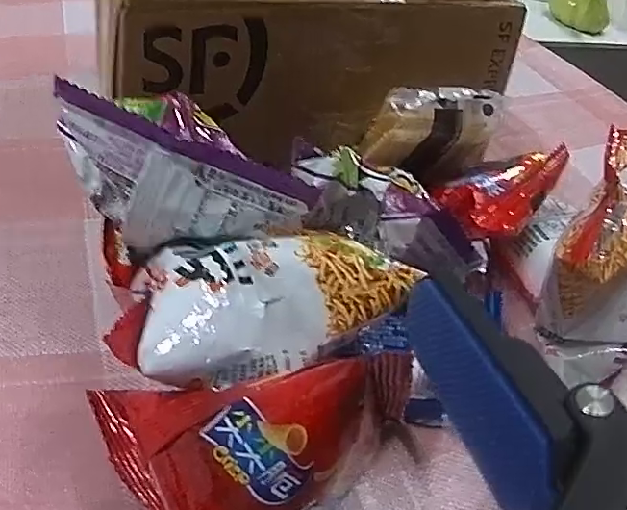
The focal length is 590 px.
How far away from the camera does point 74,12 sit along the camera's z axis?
44.1cm

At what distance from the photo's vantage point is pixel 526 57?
1.625 feet

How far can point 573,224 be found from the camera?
7.66 inches

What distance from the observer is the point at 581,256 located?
0.182 m

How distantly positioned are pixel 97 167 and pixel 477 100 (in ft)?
0.510

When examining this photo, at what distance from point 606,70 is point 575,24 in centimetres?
10.0

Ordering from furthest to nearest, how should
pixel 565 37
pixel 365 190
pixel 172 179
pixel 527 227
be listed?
pixel 565 37, pixel 527 227, pixel 365 190, pixel 172 179

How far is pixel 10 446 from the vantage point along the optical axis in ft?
0.564

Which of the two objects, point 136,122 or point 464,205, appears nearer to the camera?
point 136,122

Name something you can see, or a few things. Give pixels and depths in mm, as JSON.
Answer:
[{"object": "red bag", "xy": [254, 488], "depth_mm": 126}, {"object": "white noodle-snack bag", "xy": [254, 305], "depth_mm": 162}, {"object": "open brown SF cardboard box", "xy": [302, 36], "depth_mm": 234}]

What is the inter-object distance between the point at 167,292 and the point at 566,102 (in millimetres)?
391

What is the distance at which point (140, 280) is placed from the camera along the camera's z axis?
0.174 metres

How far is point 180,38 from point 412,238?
118 millimetres

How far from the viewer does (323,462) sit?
12.8 centimetres

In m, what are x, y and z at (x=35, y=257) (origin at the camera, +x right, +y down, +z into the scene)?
(-0.120, 0.005, 0.239)

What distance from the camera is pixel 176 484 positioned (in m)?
0.131

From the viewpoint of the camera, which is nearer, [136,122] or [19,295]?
[136,122]

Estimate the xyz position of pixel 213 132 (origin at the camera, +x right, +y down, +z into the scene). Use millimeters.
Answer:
(-34, -42, 199)
